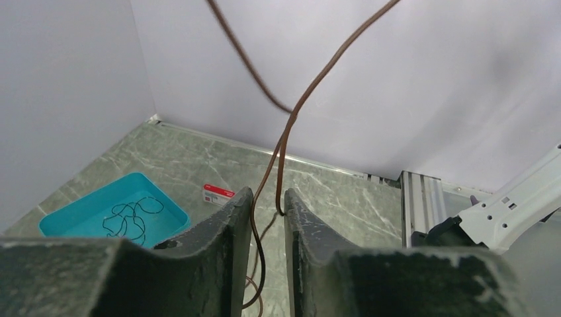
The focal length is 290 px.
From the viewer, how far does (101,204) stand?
542 mm

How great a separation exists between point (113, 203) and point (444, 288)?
63.6 cm

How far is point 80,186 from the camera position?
1.970ft

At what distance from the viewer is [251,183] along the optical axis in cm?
64.7

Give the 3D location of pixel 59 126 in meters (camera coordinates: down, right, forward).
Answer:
(-0.068, -0.439, 0.564)

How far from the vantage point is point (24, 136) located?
50.6 centimetres

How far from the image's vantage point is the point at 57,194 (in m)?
0.580

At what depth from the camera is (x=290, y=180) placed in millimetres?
667

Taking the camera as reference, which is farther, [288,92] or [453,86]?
[288,92]

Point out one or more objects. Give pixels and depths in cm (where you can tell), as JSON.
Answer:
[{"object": "red-white label", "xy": [218, 193], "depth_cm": 57.0}, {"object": "teal tray", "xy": [67, 221], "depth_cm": 50.7}, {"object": "black cable", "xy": [133, 217]}, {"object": "brownish-red cable", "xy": [291, 121]}]

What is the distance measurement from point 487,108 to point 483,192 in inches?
8.83

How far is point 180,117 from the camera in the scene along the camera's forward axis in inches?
32.32

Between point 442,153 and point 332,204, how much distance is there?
11.37 inches

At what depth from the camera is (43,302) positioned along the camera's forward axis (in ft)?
0.098

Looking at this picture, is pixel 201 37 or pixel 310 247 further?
pixel 201 37

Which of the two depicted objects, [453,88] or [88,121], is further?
[88,121]

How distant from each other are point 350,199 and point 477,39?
385mm

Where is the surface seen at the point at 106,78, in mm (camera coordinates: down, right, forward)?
(-185, -392, 642)
